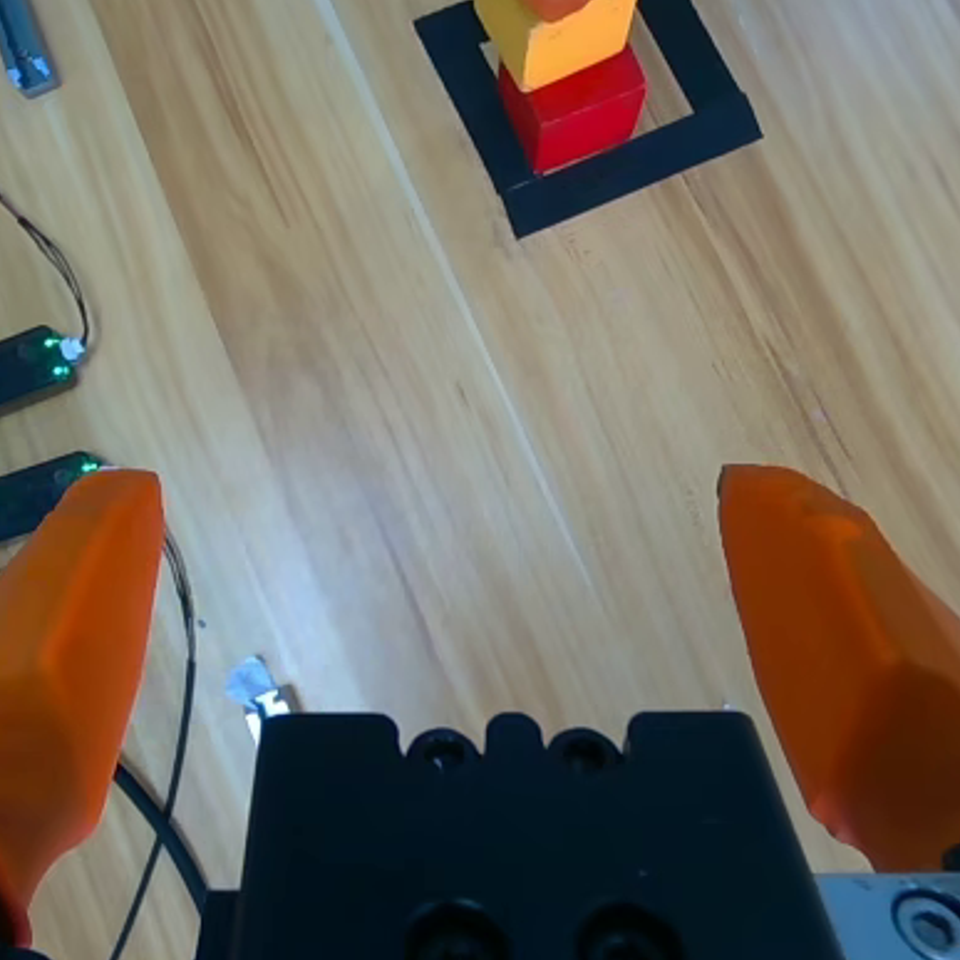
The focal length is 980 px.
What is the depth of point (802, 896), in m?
0.07
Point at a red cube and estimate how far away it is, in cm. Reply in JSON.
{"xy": [584, 115], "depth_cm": 33.8}
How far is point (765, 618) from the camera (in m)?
0.13
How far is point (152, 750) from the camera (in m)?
0.35
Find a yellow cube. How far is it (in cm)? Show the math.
Pixel: (539, 53)
Edge pixels: (477, 8), (625, 39)
Span in pixels = √((625 − 477)² + (39 − 8)²) = 151 px
Real span ≈ 5.1 cm
Depth = focal length × real span ÷ span in pixels = 980 × 5.1 ÷ 151 = 33.1 cm
